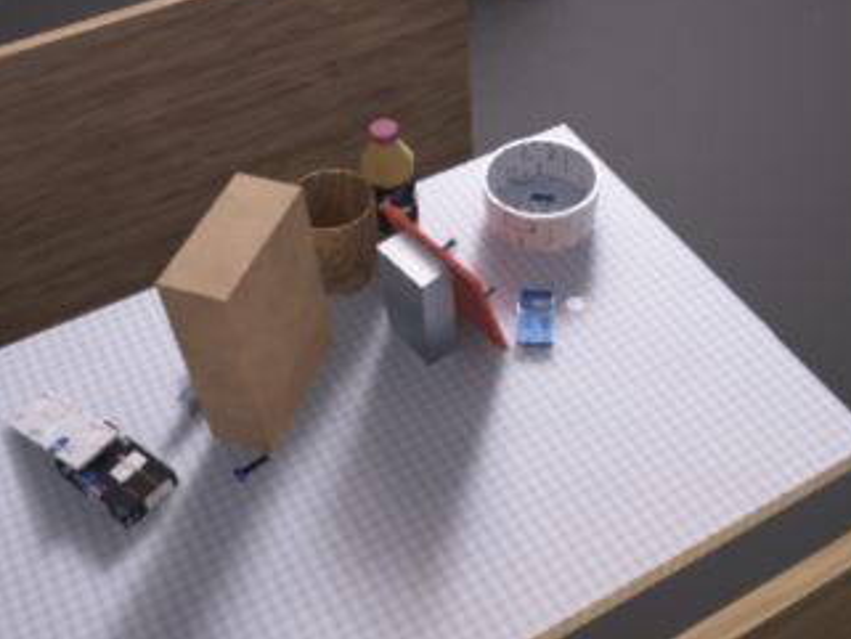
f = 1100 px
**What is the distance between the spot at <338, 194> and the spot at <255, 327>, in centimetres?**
29

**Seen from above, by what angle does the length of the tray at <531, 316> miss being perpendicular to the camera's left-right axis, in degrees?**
10

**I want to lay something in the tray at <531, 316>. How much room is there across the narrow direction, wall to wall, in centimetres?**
3

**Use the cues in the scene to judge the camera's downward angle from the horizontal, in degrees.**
49

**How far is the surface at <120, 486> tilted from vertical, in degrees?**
90

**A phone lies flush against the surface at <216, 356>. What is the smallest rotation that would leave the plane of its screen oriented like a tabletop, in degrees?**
90

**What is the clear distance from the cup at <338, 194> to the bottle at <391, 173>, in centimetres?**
2

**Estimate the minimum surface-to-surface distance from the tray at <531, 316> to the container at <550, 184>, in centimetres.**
7

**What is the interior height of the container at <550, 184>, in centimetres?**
5

